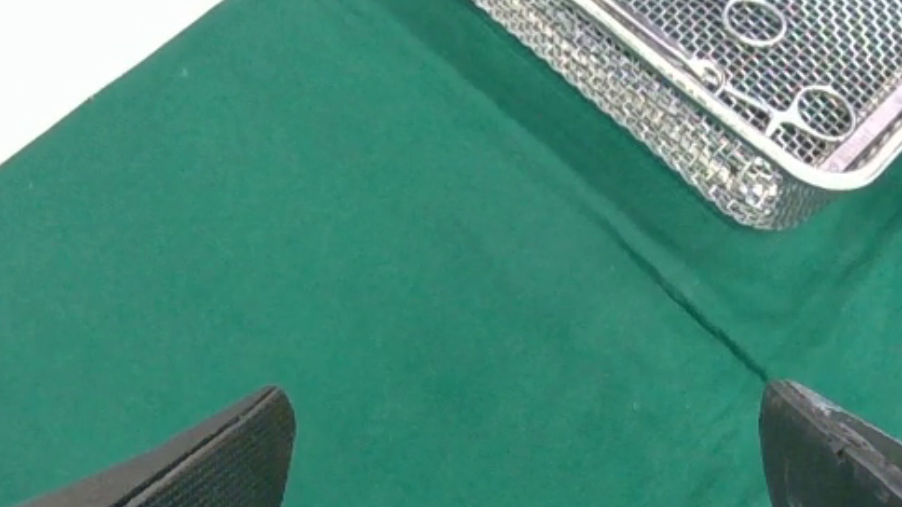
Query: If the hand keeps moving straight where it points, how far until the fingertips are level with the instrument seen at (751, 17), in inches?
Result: around 10.8 inches
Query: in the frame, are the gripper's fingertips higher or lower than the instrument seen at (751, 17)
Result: lower
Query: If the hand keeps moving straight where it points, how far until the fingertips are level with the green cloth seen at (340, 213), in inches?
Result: around 6.8 inches
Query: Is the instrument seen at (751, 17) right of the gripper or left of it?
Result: right
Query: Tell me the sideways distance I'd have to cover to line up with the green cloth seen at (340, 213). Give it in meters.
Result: left 0.081 meters
